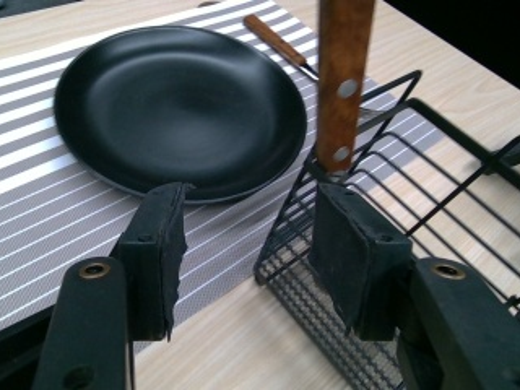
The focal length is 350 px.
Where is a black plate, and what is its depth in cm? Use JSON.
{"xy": [177, 104], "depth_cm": 32.0}
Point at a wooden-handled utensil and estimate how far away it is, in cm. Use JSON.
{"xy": [342, 80], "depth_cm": 10.7}
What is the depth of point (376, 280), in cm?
7.6
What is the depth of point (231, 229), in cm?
26.6
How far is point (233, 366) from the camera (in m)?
0.215
